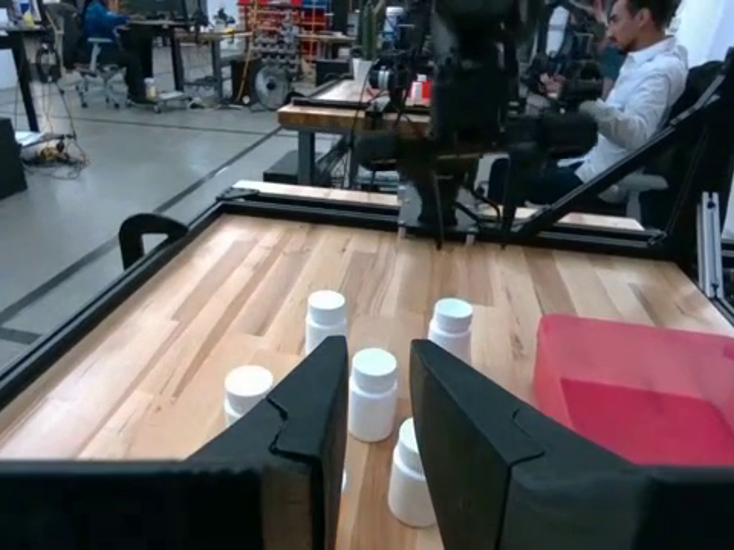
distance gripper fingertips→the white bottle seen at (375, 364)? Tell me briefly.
roughly 11.3 inches
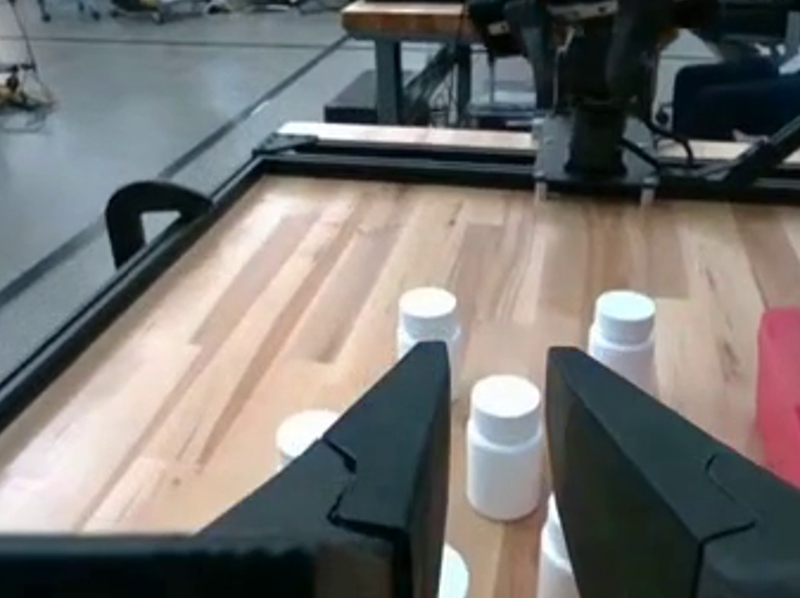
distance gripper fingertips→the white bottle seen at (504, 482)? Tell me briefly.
roughly 12.1 inches
